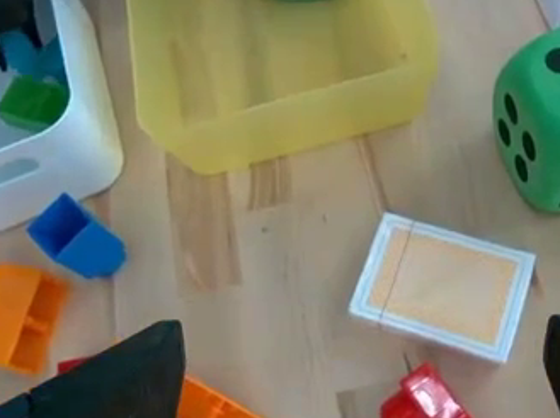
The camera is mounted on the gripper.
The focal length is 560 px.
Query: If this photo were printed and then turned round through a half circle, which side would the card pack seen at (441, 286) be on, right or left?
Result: Left.
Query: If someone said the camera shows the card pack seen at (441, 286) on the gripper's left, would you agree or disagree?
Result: Disagree.
